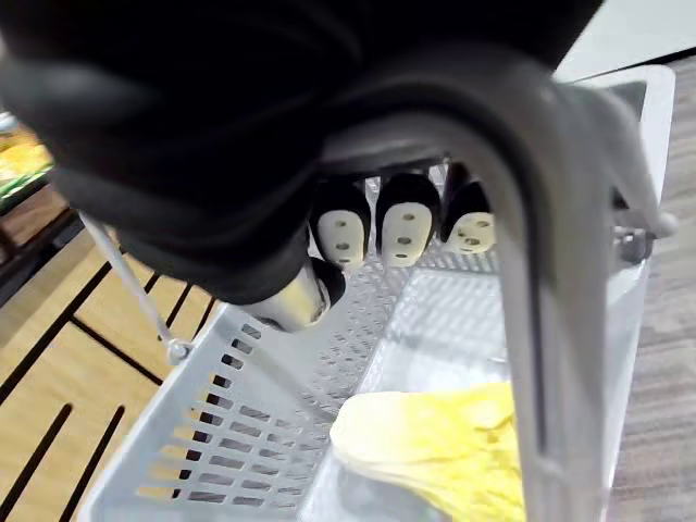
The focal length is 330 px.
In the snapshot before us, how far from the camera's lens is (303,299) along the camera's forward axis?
10.0 cm

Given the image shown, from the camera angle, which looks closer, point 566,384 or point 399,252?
point 566,384

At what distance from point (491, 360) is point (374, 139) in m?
0.324

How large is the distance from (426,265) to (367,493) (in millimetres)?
261

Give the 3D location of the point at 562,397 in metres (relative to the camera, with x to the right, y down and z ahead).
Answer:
(0.044, 0.025, 0.065)

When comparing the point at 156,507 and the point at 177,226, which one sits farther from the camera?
the point at 156,507

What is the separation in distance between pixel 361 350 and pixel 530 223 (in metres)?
0.331

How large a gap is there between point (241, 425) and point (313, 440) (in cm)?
9.4

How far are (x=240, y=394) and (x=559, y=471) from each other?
0.757ft

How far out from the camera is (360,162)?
6.5cm

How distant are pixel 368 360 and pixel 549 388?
0.321 meters

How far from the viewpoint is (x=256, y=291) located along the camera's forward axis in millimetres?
83

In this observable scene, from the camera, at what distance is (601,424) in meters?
0.067

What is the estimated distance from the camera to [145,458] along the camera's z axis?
0.719ft

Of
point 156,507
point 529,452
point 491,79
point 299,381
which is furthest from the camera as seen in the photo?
point 299,381

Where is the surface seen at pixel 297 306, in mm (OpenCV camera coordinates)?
(-13, 10, 99)

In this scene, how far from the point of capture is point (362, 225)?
9.9cm

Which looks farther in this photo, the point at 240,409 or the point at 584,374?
the point at 240,409

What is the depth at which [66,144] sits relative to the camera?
0.157ft

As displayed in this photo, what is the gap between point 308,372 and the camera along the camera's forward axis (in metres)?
0.320

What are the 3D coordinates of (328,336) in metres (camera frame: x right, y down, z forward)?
(-0.011, 0.065, 0.339)

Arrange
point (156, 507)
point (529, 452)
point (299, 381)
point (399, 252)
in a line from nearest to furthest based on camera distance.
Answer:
point (529, 452), point (399, 252), point (156, 507), point (299, 381)

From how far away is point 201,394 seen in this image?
23.6 cm
